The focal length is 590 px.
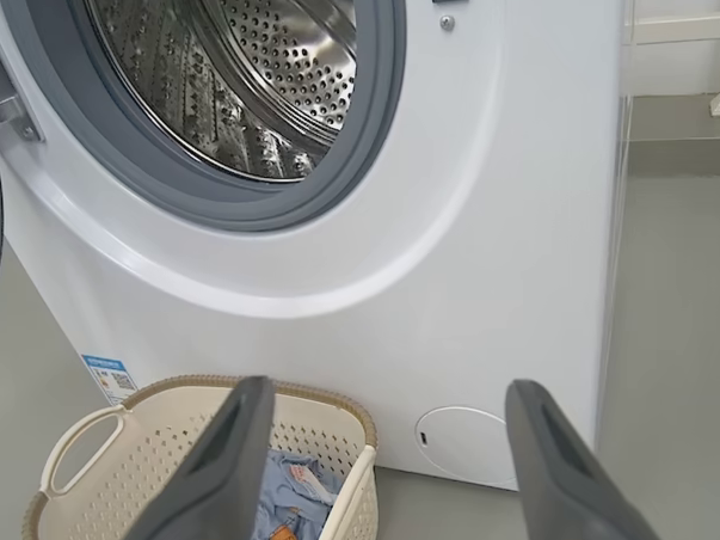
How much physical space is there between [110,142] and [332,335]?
0.24 meters

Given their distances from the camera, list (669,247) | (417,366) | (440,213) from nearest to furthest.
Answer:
(440,213) → (417,366) → (669,247)

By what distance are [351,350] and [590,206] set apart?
0.775ft

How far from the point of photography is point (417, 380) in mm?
498

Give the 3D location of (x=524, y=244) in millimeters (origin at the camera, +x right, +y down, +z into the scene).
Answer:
(106, -17, 385)

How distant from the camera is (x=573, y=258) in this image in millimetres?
378

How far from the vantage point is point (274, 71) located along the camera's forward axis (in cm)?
70.4

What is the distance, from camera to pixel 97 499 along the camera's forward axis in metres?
0.54

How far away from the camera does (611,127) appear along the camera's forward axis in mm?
325

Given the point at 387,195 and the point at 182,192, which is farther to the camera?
the point at 182,192

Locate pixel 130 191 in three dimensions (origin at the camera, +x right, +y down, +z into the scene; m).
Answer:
(-0.199, -0.068, 0.519)

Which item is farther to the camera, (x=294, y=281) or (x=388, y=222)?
(x=294, y=281)

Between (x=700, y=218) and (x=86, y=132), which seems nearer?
(x=86, y=132)

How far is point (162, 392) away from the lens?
594mm

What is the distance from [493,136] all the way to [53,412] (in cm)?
70.8

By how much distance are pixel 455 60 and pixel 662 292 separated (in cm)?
54.7

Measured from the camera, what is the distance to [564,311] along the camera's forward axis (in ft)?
1.32

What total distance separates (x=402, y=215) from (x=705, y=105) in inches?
34.90

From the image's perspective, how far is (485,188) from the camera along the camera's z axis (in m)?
0.37

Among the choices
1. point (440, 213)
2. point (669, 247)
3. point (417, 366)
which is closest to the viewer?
point (440, 213)

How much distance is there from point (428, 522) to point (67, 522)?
0.32 m

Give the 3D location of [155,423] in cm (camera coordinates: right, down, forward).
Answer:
(-20.7, 15.5, 59.8)

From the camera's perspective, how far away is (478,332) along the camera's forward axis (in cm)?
44.3
